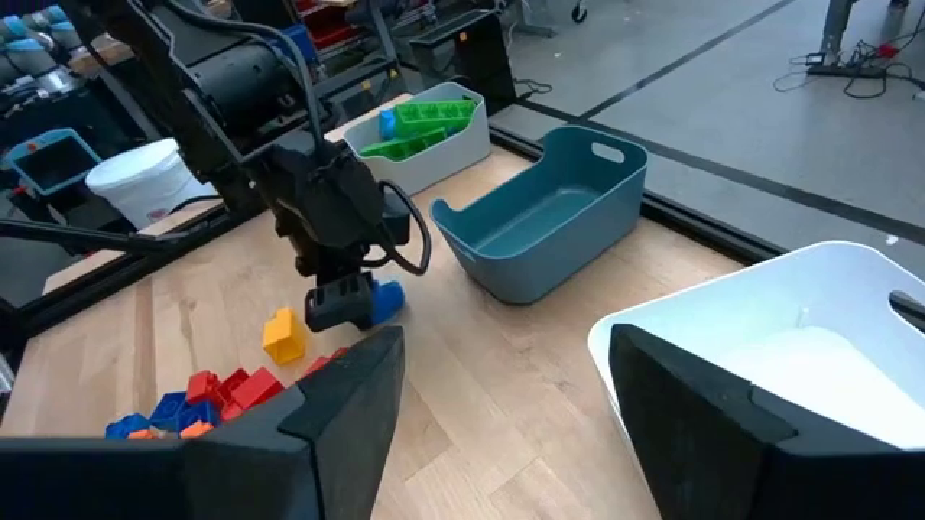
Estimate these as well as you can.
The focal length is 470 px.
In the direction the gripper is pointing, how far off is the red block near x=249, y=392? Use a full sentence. The gripper's remaining advance to be level with the red block near x=249, y=392 is 264 mm.
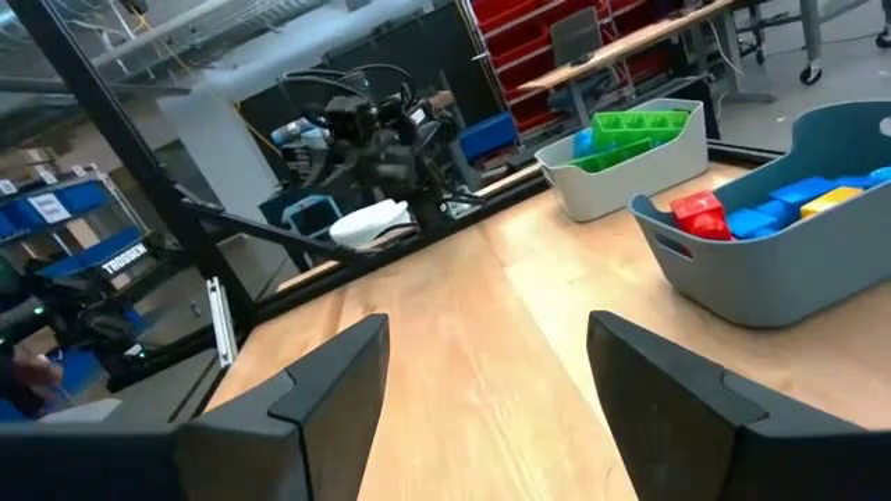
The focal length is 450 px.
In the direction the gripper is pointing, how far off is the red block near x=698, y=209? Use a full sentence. The gripper's remaining advance to be level with the red block near x=698, y=209 is 238 mm.
